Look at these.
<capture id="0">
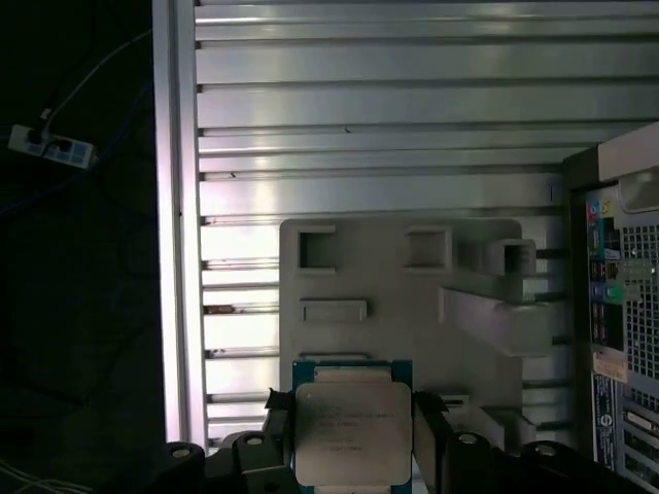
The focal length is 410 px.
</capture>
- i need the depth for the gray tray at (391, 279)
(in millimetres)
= 362
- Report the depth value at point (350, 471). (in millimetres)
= 149
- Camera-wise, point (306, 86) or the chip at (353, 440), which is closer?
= chip at (353, 440)
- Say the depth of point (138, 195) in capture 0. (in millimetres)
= 1169
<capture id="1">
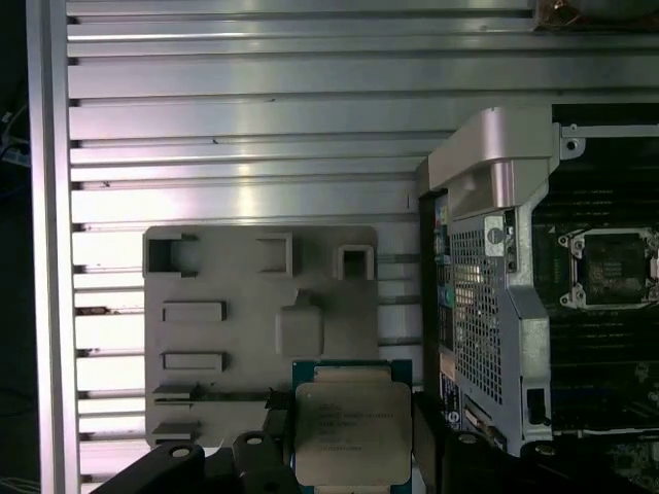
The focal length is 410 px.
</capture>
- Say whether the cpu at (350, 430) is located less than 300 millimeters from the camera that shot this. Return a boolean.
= True
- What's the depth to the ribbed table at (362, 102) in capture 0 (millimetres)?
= 369
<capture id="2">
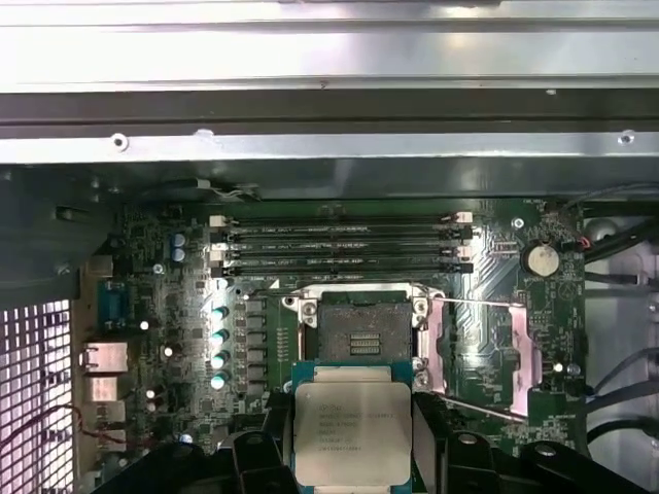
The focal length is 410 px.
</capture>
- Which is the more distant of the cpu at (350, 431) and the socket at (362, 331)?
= socket
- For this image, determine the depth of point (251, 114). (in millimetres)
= 109
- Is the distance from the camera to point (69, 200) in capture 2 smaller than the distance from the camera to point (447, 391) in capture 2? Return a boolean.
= True
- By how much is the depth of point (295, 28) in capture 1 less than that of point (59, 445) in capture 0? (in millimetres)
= 785
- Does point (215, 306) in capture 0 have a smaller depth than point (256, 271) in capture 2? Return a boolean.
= False
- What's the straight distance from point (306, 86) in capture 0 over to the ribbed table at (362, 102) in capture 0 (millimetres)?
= 52
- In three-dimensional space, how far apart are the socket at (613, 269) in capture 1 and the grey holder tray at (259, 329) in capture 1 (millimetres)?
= 335
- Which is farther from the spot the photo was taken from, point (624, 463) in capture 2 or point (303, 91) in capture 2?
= point (624, 463) in capture 2
